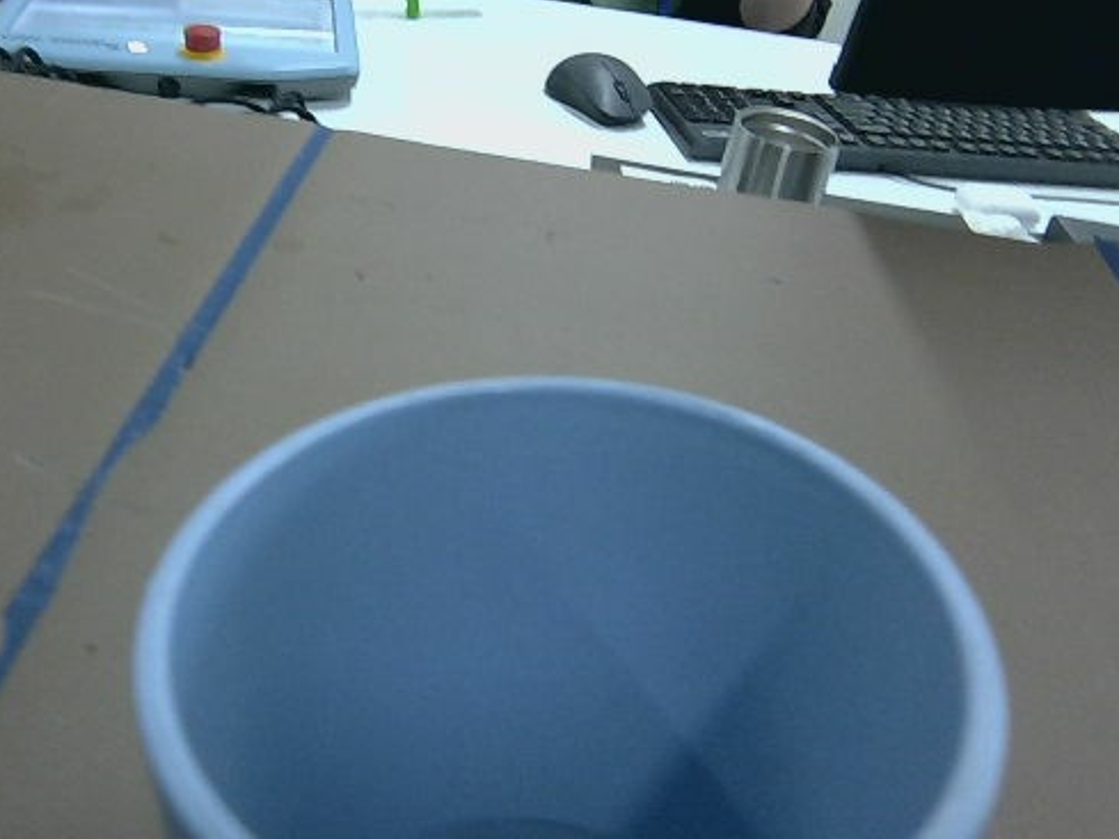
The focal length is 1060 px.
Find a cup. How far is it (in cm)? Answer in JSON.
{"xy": [781, 152], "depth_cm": 56.5}
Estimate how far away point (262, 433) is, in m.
0.341
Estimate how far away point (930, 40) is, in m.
0.577
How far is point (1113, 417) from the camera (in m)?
0.407
